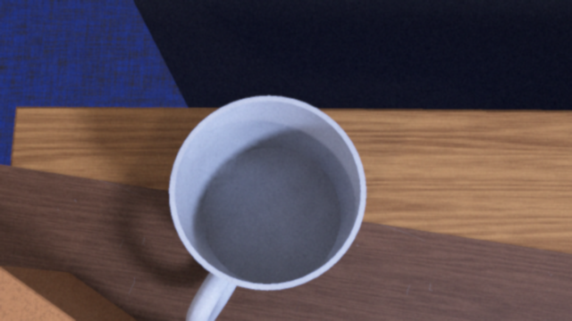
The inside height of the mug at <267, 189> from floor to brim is 0.087m.
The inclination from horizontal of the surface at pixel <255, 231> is 0 deg.
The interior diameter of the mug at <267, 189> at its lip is 0.082m.
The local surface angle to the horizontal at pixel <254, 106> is 89 deg.
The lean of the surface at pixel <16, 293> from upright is 90 deg.
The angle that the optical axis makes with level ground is 78 deg.
